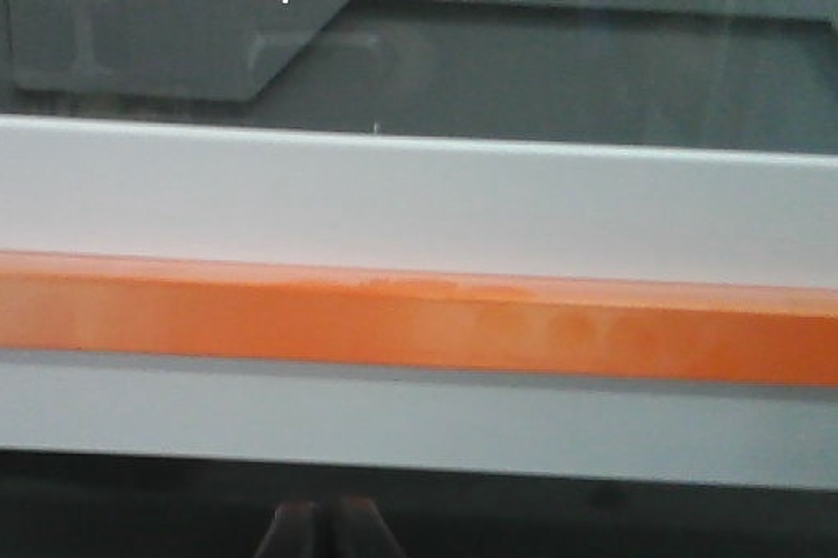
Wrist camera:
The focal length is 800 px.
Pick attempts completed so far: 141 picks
> The orange bar at 342,318: still ahead of the fingertips after they advance 6 centimeters in the direction they face? (Y/N)
Y
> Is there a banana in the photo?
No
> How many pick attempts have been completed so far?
141 picks
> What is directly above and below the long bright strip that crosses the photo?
Pale grey bands
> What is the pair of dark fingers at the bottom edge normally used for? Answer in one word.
Gripping
